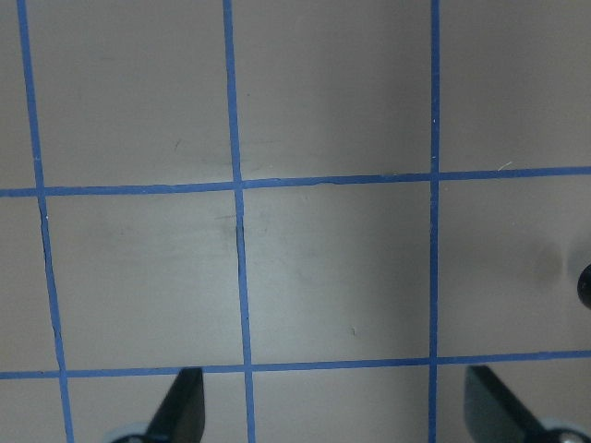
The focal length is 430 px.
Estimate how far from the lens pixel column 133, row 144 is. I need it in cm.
51.8
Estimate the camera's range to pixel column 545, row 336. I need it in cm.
55.3
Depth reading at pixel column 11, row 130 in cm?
51.5
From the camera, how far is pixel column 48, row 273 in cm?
53.9
